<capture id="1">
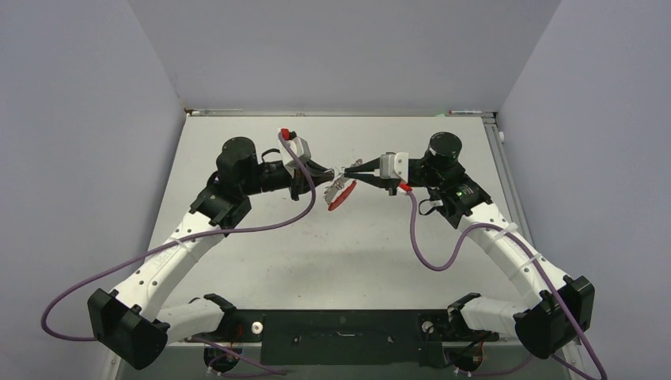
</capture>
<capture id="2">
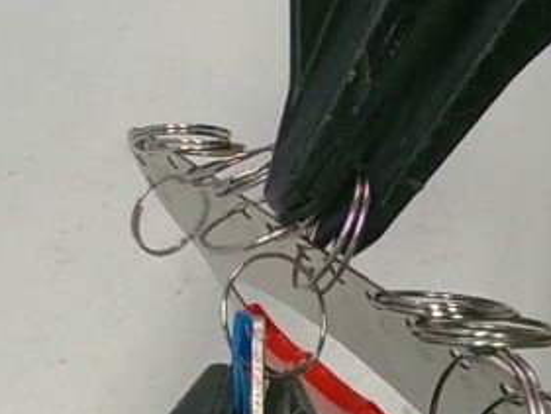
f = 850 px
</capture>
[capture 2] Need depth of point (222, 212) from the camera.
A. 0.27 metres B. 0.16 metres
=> B
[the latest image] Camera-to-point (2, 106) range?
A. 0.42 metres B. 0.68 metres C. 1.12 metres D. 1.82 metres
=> B
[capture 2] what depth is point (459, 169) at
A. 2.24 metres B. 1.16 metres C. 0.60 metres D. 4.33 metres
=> C
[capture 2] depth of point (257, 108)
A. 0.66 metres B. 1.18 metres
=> A
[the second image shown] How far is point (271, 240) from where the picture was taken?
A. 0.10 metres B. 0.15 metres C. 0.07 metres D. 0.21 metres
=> B
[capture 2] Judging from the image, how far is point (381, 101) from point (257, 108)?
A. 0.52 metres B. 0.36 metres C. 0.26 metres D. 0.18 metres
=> A
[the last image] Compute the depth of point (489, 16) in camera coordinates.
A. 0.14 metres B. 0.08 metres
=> A
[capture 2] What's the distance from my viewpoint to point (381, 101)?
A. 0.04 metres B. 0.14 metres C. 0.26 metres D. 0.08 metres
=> B
